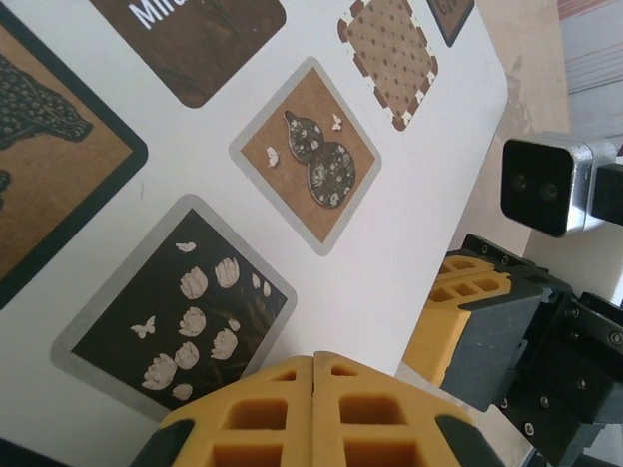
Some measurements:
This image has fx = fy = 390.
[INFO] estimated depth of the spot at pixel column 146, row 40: 73 millimeters
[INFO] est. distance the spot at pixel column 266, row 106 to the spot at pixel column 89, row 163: 41 millimeters
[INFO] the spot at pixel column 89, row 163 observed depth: 67 millimeters
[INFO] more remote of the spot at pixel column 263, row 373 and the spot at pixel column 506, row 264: The spot at pixel column 506, row 264
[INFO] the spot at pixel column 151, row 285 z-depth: 73 millimeters
